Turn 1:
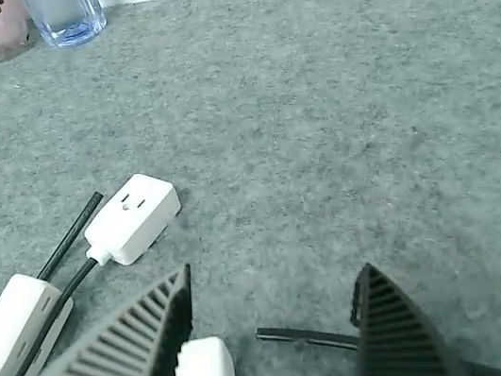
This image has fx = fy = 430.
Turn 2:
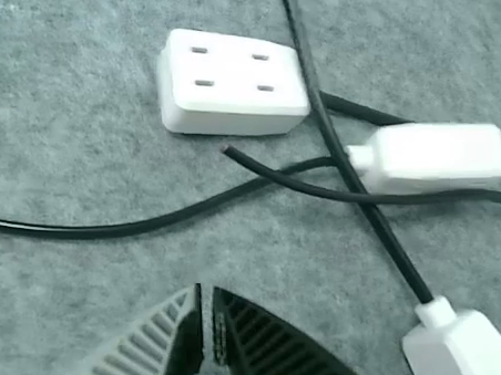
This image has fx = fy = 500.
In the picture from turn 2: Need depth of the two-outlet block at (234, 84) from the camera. The camera depth at the two-outlet block at (234, 84) is 162mm.
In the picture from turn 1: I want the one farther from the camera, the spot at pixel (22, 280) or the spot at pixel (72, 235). Checking the spot at pixel (22, 280) against the spot at pixel (72, 235), the farther from the camera turns out to be the spot at pixel (72, 235).
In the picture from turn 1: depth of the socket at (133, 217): The camera is separated from the socket at (133, 217) by 218mm.
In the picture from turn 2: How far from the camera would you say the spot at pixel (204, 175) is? Relative to the camera, the spot at pixel (204, 175) sits at a depth of 170mm.
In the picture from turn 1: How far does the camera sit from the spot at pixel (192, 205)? The estimated depth of the spot at pixel (192, 205) from the camera is 244mm.
